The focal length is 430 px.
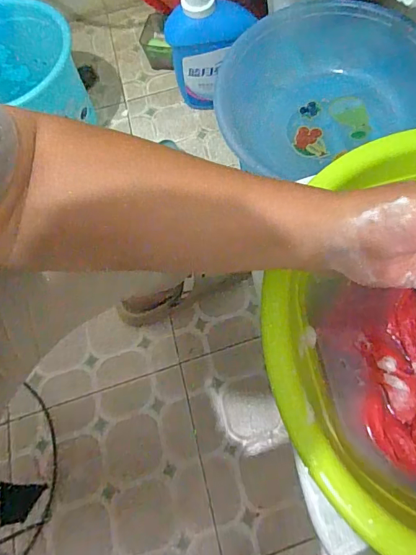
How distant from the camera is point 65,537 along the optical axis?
779mm

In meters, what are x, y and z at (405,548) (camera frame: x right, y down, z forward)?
(0.128, 0.166, 0.294)

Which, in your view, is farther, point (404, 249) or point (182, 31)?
point (182, 31)

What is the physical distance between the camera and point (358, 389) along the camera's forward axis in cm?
38.2

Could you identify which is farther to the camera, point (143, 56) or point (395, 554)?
point (143, 56)

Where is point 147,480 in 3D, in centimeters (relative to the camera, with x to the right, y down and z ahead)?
(-8.7, 31.0, 78.6)

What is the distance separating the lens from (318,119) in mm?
604

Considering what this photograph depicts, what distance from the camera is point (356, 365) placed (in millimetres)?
385

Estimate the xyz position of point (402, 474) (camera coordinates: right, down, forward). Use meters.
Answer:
(0.160, 0.154, 0.365)

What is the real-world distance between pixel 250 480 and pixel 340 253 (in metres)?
0.573

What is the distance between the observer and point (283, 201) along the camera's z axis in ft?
0.919

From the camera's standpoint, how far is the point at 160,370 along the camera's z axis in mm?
816

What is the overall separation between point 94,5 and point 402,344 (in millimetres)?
1051

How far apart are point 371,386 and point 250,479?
0.437 metres

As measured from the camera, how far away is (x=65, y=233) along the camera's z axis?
299 mm

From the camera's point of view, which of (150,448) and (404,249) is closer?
(404,249)

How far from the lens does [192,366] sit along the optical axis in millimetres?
805

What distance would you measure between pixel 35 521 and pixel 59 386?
0.189 metres

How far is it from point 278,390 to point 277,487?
47.4 cm

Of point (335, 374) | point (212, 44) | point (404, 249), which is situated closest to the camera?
point (404, 249)

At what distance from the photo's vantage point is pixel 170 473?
781 mm

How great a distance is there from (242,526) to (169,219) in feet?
1.991

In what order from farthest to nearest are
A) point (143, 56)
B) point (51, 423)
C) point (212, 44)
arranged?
point (143, 56) > point (51, 423) > point (212, 44)
